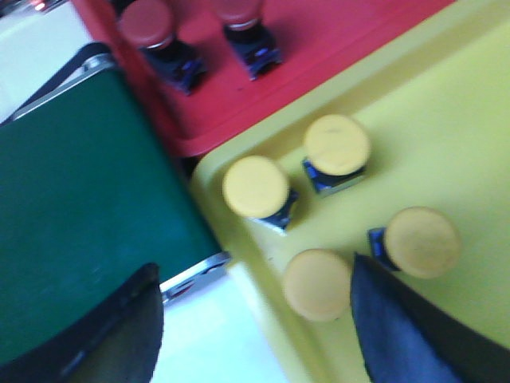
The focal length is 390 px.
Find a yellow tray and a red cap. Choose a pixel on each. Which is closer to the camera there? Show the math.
Yellow tray: at (429, 96), depth ≈ 30.7 cm
Red cap: at (146, 23), depth ≈ 26.9 cm
Depths: 26.9 < 30.7
Closer to the camera: red cap
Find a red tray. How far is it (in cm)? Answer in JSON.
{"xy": [324, 35], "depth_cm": 33.4}
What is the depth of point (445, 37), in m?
0.29
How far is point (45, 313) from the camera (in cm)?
23.6
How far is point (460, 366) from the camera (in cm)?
6.2
